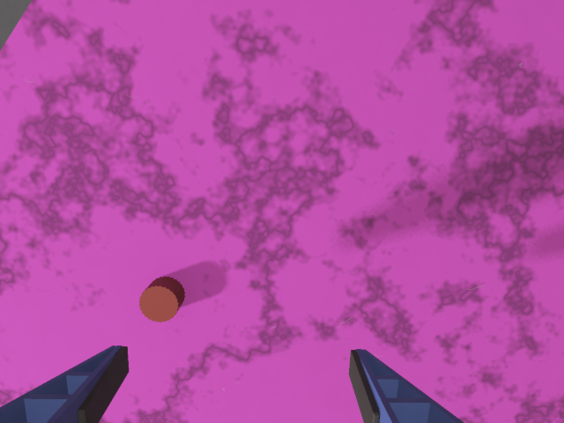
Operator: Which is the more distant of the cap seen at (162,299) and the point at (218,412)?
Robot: The point at (218,412)
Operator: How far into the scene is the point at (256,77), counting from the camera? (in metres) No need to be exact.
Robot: 0.16 m
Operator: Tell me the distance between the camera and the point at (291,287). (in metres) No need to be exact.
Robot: 0.18 m
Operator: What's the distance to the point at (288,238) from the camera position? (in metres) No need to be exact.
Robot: 0.18 m
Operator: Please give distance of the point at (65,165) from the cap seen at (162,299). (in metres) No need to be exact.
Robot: 0.08 m
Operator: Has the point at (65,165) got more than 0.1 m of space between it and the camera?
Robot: Yep
